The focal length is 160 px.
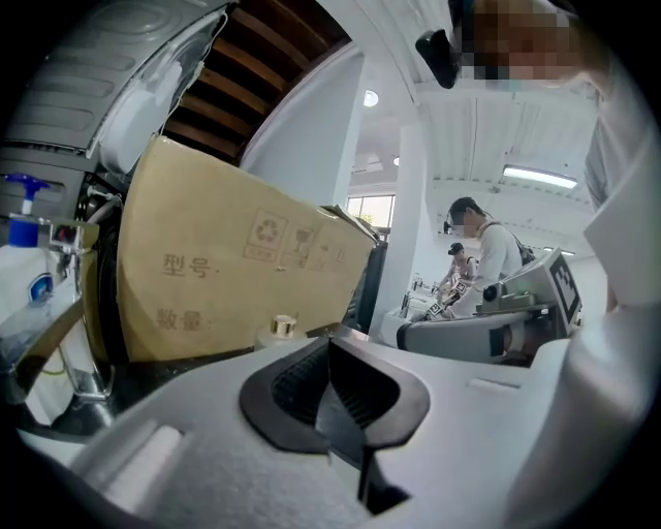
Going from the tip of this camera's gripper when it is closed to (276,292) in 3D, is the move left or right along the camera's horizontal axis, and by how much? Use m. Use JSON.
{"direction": "left", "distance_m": 0.098}

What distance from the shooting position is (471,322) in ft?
0.275

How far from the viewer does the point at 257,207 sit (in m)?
0.189

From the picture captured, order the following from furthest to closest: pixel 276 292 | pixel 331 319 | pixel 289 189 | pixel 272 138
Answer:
pixel 272 138, pixel 289 189, pixel 331 319, pixel 276 292

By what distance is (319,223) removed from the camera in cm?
27.3

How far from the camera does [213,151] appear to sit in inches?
48.15

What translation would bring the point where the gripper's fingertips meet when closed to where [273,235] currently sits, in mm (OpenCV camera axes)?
(-91, -95, 107)

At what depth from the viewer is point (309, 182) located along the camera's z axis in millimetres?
768

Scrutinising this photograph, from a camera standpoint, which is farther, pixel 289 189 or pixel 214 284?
pixel 289 189

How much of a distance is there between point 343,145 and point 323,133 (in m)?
0.229

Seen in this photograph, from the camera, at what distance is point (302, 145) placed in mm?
872

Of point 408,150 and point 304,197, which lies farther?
point 408,150

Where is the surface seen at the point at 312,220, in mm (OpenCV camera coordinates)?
(-30, -73, 260)

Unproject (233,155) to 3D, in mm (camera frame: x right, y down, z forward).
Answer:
(-1041, -1173, 1333)

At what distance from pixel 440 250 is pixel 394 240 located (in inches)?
188.75

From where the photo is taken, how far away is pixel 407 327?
0.360 feet

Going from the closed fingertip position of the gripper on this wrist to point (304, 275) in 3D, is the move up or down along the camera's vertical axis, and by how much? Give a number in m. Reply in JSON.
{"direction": "up", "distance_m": 0.031}

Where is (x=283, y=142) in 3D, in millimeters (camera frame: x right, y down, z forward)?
(-376, -983, 1046)

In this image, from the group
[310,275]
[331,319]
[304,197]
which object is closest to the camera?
[310,275]

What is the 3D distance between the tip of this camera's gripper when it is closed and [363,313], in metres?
1.364

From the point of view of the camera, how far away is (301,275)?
28.1 cm

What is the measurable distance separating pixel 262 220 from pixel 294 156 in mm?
964

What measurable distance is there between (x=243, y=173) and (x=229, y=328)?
220mm

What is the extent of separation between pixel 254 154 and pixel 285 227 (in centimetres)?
185.0

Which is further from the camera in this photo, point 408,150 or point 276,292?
point 408,150

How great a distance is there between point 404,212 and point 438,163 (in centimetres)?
183.9

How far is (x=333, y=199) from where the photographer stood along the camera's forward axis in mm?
660
